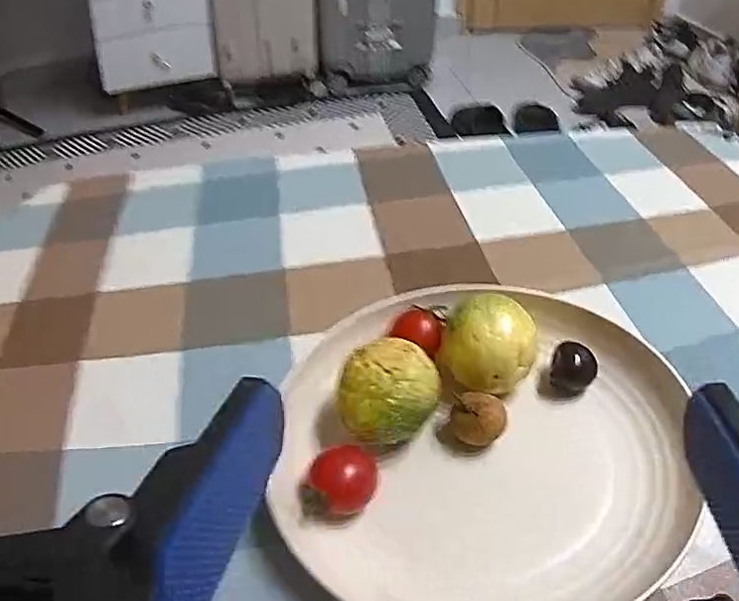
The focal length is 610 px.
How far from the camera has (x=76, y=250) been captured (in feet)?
1.494

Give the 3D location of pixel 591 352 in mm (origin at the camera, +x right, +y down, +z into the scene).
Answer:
(131, 33, 347)

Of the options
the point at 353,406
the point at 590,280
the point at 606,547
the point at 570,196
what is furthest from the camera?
the point at 570,196

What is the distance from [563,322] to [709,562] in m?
0.169

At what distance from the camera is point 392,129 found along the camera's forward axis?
1638mm

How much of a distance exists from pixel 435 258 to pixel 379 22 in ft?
5.028

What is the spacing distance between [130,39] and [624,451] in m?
1.835

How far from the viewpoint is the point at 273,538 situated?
289 mm

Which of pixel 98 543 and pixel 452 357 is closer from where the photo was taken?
pixel 98 543

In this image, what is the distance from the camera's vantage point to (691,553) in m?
0.252

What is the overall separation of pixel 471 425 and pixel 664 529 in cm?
11.2

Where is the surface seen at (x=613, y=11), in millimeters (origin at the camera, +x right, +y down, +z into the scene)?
(1134, -1375, 2513)

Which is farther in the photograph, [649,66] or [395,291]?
[649,66]

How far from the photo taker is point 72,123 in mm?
1855

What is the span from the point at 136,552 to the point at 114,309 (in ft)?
1.165

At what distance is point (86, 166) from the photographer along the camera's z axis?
64.37 inches

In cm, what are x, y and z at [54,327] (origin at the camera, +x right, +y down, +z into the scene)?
(-22.3, 2.5, 39.0)

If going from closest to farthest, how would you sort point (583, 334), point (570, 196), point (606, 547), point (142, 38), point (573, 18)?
point (606, 547) → point (583, 334) → point (570, 196) → point (142, 38) → point (573, 18)

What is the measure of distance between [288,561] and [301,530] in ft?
0.077

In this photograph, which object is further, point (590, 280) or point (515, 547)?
point (590, 280)

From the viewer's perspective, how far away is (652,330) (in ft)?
1.196

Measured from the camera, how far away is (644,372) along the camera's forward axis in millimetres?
322

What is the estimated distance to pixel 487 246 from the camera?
17.27 inches
